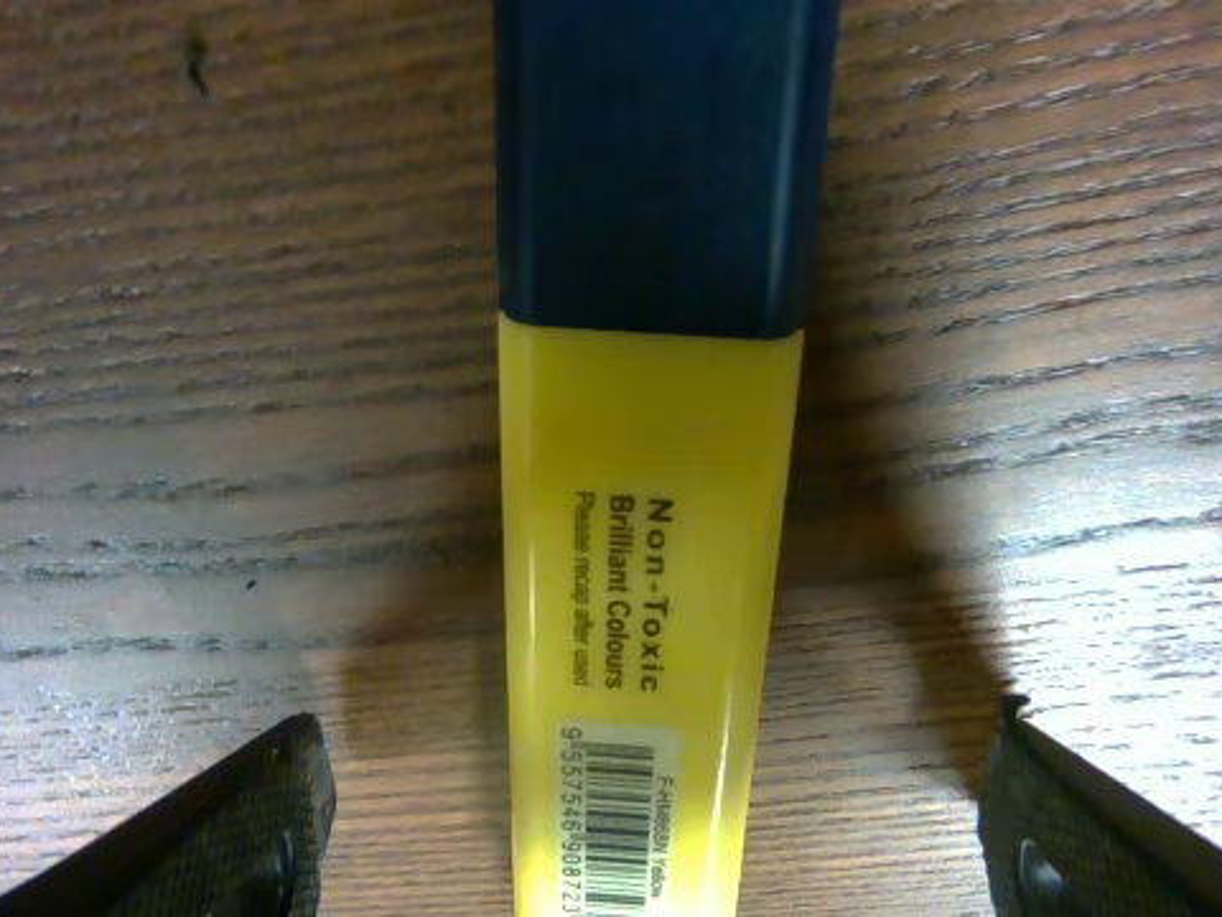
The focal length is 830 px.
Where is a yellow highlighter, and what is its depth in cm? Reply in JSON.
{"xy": [660, 90], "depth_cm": 5.7}
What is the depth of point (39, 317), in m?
0.08
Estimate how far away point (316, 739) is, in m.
0.09
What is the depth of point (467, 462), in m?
0.09
